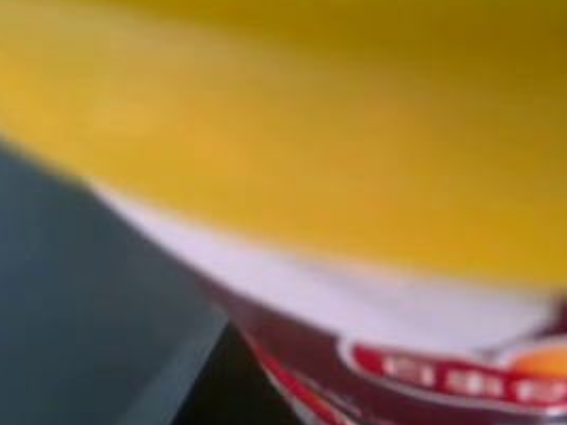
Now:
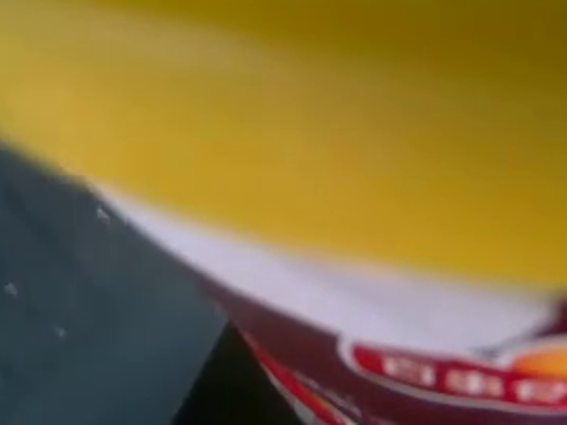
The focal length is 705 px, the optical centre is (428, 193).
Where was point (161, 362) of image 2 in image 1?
[24, 194]
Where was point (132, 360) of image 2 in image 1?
out of view
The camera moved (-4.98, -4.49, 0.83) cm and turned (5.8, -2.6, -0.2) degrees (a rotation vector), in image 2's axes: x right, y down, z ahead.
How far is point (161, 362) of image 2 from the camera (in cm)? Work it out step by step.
Same point in image 1: (24, 194)
Lens distortion: small
Corrected for the turn = (24, 194) rotated by (-5.8, 2.6, 0.2) degrees = (63, 263)
Disparity in y = 263 - 362 = -99 px
Pixels from centre = 263 - 193 = 70 px
Depth = (focal length * move down - pixels from centre * move ahead) / disparity = (705 * (-4.49) - 70 * 0.83) / (-99) = (-3165.45 - 58.1) / (-99) = -3223.55 / (-99) = 32.6 cm
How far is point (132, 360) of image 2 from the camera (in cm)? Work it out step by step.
Same point in image 1: out of view, so can't triangulate
Estimated depth ≈ 32.7 cm
